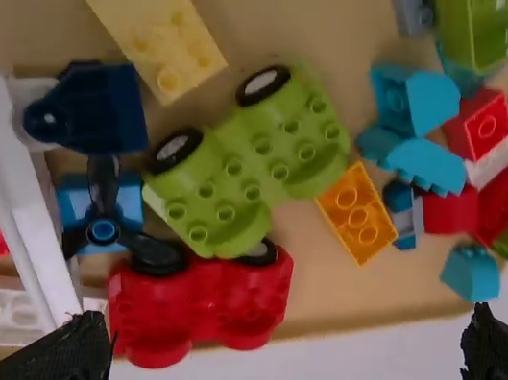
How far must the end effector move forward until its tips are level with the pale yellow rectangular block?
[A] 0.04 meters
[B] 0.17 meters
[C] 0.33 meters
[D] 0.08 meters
D
